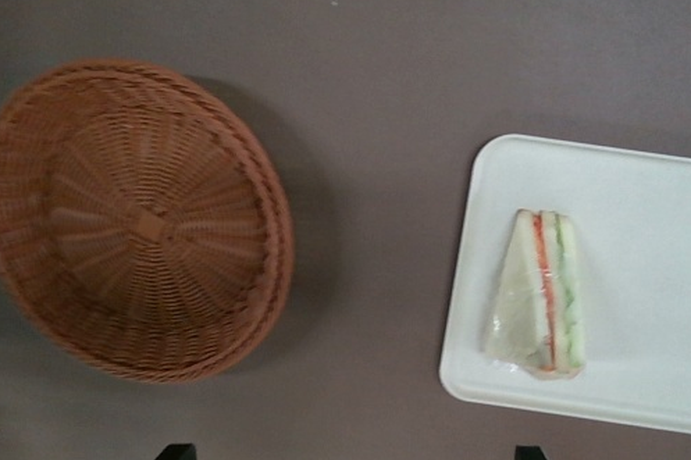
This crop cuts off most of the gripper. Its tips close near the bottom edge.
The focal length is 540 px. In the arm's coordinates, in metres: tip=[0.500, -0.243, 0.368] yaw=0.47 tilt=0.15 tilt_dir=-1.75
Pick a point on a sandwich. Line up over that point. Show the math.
Sandwich: at (533, 330)
Spot straight below the gripper: (420, 227)
Offset right in the image ≈ 0.097 m
Offset up in the image ≈ -0.071 m
Image right, in the arm's axes = (cos(yaw), sin(yaw)) = (cos(0.47), sin(0.47)) = (0.892, 0.453)
Image up, in the arm's axes = (-sin(yaw), cos(yaw)) = (-0.453, 0.892)
Move = offset right * image right + offset up * image up = 0.097 * (0.892, 0.453) + (-0.071) * (-0.453, 0.892) = (0.119, -0.019) m
New position = tip + move = (0.500, -0.243) + (0.119, -0.019) = (0.619, -0.262) m
Distance to move = sqrt(0.119^2 + (-0.019)^2) = 0.121 m
Already lined up (within 0.02 m)? 0.121 >= 0.02, so no
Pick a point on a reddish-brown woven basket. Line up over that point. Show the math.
Reddish-brown woven basket: at (135, 218)
Spot straight below the gripper: (420, 227)
Offset right in the image ≈ -0.271 m
Offset up in the image ≈ 0.011 m
Image right, in the arm's axes = (cos(yaw), sin(yaw)) = (cos(0.47), sin(0.47)) = (0.892, 0.453)
Image up, in the arm's axes = (-sin(yaw), cos(yaw)) = (-0.453, 0.892)
Move = offset right * image right + offset up * image up = -0.271 * (0.892, 0.453) + 0.011 * (-0.453, 0.892) = (-0.247, -0.113) m
New position = tip + move = (0.500, -0.243) + (-0.247, -0.113) = (0.253, -0.356) m
Distance to move = sqrt((-0.247)^2 + (-0.113)^2) = 0.272 m
Already lined up (within 0.02 m)? 0.272 >= 0.02, so no
